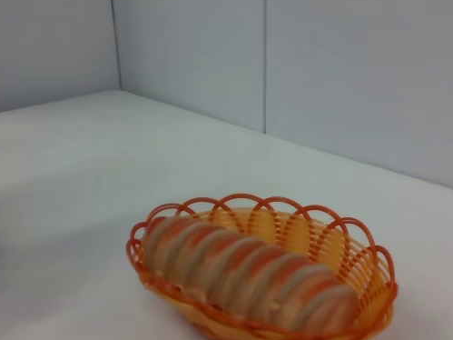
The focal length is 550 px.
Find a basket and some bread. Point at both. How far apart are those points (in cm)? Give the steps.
Basket: at (363, 267), depth ~ 35.5 cm
Bread: at (228, 270), depth ~ 33.0 cm
Offset across the image ~ 8.8 cm
Depth offset = 35.5 - 33.0 = 2.5 cm
Straight-line distance = sqrt(offset across the image**2 + depth offset**2) = sqrt(8.8**2 + 2.5**2) = 9.1 cm
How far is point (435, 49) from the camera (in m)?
0.522
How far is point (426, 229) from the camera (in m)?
0.483
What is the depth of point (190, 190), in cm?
59.4
